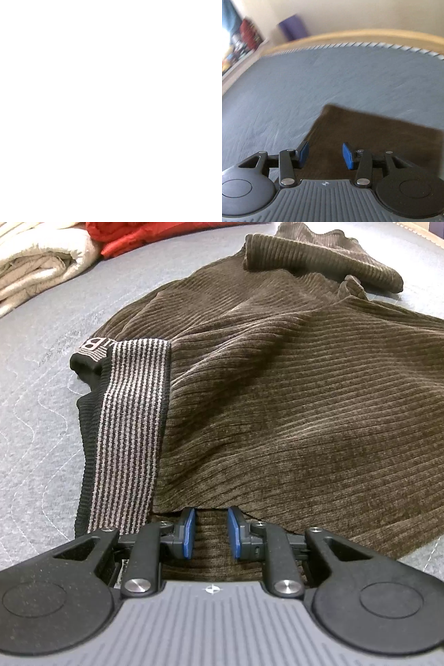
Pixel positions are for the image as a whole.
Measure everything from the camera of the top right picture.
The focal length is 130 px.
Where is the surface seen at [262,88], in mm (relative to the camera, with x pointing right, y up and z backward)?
(-372, 124, -597)

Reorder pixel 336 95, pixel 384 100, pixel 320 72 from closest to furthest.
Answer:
pixel 384 100, pixel 336 95, pixel 320 72

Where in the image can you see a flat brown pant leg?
(386, 141)

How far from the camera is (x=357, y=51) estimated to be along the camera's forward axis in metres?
0.476

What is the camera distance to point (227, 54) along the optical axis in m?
0.973

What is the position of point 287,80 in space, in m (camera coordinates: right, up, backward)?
(-0.200, 0.138, -0.534)

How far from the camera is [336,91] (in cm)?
36.2

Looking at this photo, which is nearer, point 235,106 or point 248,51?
point 235,106

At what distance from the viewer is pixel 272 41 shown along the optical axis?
1.194 metres

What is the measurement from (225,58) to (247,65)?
1.140 feet

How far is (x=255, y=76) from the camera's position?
0.819 meters

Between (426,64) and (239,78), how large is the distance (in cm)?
148.9

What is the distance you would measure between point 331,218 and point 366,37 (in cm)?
54.9

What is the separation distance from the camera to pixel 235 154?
34.5cm

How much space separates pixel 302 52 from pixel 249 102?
439 millimetres

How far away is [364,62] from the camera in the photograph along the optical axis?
403 millimetres

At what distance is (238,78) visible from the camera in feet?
3.455

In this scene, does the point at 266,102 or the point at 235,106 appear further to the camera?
the point at 235,106
